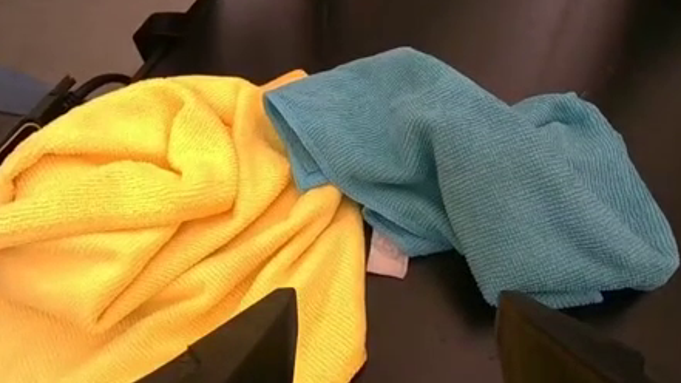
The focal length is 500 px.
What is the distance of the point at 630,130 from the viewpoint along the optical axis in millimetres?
295

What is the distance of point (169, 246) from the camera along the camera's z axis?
22.5cm

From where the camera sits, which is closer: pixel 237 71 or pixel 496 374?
pixel 496 374

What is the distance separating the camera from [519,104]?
0.911 ft

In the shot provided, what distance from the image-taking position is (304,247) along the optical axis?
23.6 cm

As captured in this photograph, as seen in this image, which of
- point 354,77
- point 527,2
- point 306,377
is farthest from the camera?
point 527,2

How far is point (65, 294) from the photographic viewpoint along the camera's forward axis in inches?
8.04

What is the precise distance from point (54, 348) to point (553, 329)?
8.35 inches

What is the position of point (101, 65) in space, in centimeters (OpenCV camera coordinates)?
(-72.5, -38.0, 156.3)

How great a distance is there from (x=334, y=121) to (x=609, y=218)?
0.13 metres

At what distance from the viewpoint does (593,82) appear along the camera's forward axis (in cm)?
32.0

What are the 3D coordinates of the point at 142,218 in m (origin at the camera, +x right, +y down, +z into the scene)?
(-0.085, 0.012, 0.219)

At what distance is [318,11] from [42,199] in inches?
9.36

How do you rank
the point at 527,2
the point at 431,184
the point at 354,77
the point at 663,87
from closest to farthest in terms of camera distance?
the point at 431,184 < the point at 354,77 < the point at 663,87 < the point at 527,2

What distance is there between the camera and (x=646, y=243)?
0.687 ft

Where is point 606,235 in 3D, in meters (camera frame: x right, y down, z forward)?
(0.112, 0.019, 0.205)

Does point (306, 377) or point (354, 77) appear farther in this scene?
point (354, 77)

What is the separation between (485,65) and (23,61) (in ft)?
5.52

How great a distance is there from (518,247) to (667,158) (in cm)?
14.1

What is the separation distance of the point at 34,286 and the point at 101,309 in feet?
0.10

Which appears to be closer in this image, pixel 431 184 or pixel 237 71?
pixel 431 184

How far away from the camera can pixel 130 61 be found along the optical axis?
1569 mm

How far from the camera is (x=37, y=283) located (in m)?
0.21
